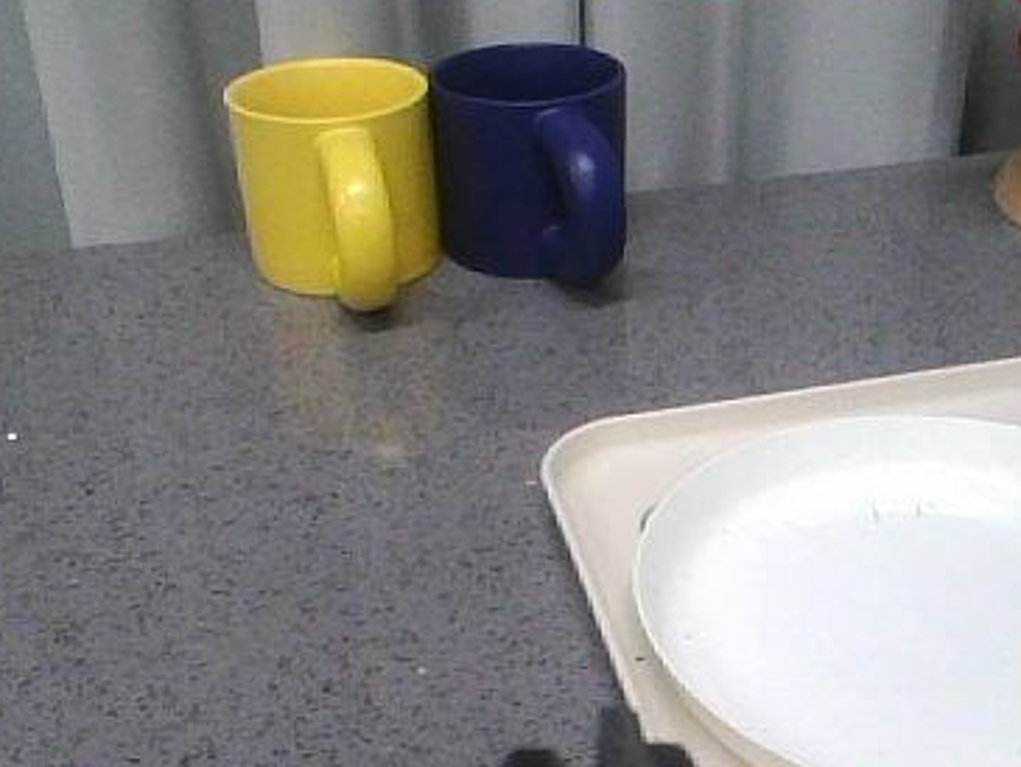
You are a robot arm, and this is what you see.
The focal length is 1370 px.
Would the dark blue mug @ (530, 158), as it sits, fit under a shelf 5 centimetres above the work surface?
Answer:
No
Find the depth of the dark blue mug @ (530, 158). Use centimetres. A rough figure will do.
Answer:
59
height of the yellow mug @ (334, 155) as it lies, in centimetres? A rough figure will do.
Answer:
8
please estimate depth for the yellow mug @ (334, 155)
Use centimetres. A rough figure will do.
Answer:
56
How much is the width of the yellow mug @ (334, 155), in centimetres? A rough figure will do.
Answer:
8
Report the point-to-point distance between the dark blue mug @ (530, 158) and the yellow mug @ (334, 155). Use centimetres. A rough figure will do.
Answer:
8
